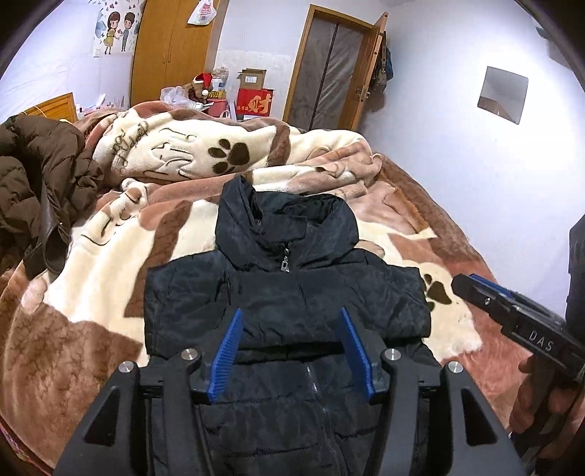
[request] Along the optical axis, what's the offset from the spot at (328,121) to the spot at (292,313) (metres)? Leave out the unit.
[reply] -2.398
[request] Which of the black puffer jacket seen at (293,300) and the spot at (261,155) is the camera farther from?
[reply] spot at (261,155)
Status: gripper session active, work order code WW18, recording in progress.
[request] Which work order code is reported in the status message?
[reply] The reported work order code is WW18.
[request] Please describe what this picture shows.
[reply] A black garment lies spread out on a bed covered with a brown and cream blanket, with a gripper with blue fingers in the foreground, a hand holding another device at the right, and a doorway and boxes in the background.
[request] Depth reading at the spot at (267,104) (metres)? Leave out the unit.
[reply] 2.143
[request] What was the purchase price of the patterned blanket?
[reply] The photo cannot show this.
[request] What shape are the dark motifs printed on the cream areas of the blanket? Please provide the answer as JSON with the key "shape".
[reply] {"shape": "paw print"}
